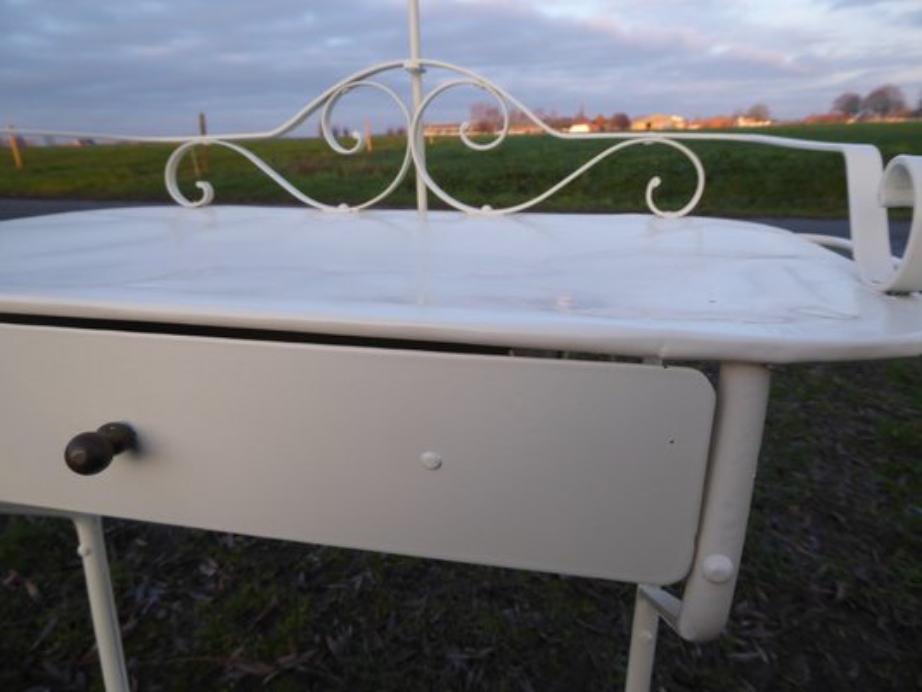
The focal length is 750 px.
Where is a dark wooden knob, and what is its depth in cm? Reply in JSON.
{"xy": [99, 448], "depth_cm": 28.3}
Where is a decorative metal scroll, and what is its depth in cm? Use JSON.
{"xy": [419, 144], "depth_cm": 63.8}
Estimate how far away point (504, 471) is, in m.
0.274
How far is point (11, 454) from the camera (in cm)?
31.5
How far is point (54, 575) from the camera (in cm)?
68.6
